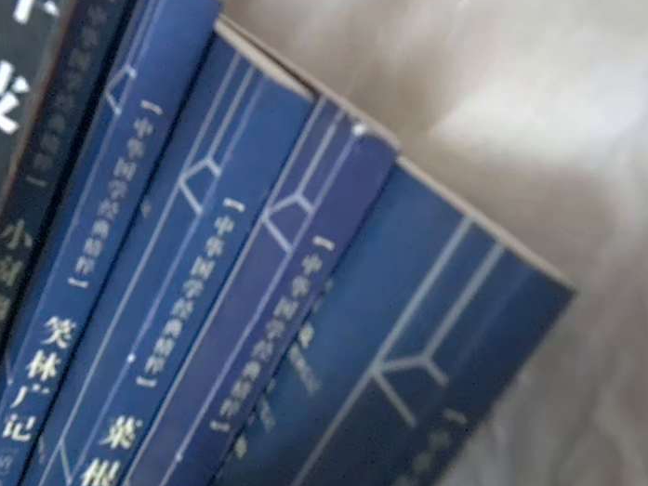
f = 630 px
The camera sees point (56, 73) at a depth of 90 mm.
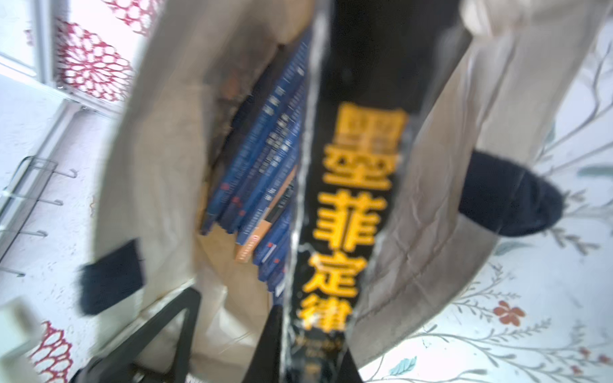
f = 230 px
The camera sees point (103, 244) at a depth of 123 mm.
